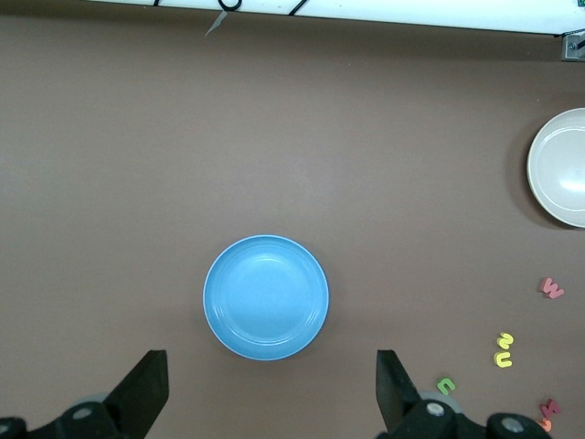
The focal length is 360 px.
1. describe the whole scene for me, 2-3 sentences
A blue plate sits near the middle of a plain brownish-grey surface, with a white plate partly cut off at the right edge. Several small colourful letter-shaped pieces are scattered at the lower right. Black gripper fingers show at the bottom, and there's a bright strip with some dark cable-like bits along the top.
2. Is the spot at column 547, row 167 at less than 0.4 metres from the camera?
no
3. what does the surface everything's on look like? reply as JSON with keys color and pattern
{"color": "brownish-grey", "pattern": "plain"}
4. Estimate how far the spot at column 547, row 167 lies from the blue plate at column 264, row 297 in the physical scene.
About 0.515 metres apart.
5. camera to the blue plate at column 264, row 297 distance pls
Estimated at 0.575 metres.
